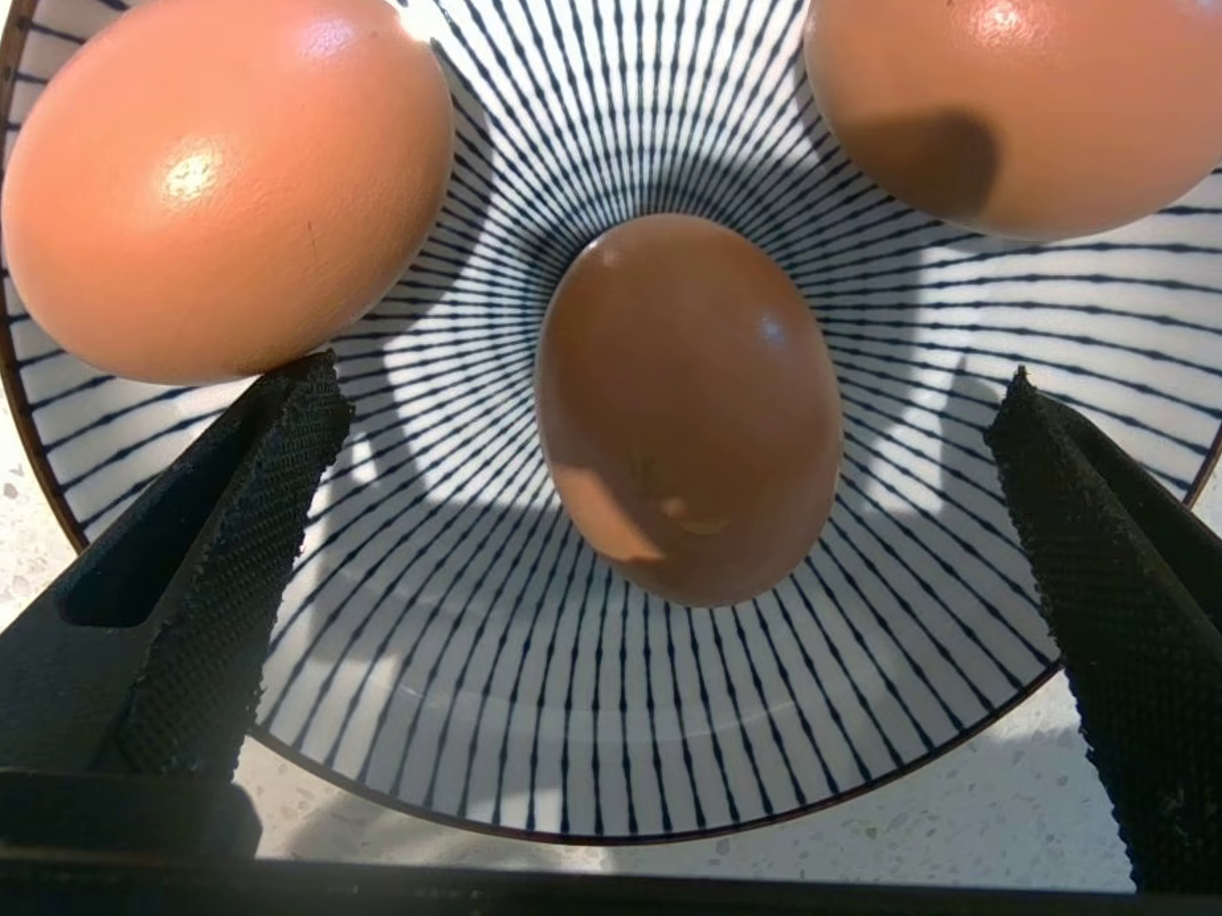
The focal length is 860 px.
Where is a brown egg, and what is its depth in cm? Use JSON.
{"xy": [232, 156], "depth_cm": 9.1}
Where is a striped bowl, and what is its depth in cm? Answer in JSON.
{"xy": [550, 708], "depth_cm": 16.1}
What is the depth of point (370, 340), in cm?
14.4
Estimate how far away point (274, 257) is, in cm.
9.6
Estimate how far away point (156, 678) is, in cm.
7.2
